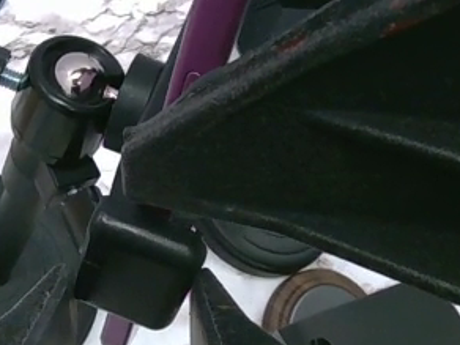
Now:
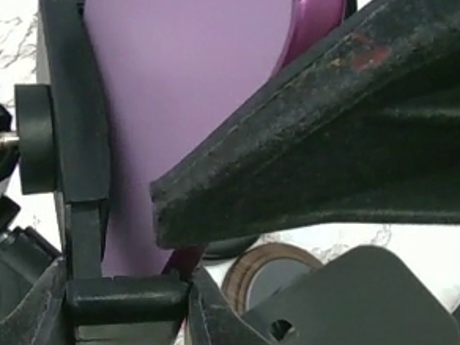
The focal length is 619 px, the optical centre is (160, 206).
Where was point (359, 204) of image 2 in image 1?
moved
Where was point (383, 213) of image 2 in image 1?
moved
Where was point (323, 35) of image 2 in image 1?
moved
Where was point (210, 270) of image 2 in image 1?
[261, 281]
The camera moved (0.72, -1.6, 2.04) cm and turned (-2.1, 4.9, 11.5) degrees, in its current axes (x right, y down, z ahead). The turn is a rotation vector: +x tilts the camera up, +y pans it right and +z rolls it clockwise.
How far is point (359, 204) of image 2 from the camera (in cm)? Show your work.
In image 1: it moved, so can't triangulate
Depth by eye ≈ 9.8 cm
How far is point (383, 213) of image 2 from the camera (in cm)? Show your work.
In image 1: it moved, so can't triangulate
Depth by eye ≈ 9.8 cm
